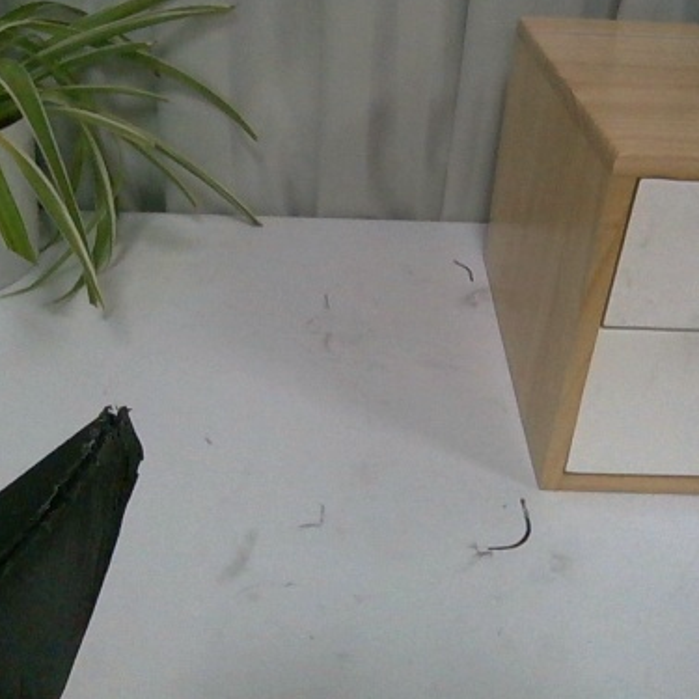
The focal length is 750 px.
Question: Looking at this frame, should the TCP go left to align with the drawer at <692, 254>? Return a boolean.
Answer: False

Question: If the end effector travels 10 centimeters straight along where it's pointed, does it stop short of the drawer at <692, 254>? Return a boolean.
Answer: True

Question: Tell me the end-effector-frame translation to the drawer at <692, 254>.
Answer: Right by 14.7 centimeters, down by 9.9 centimeters, forward by 22.2 centimeters

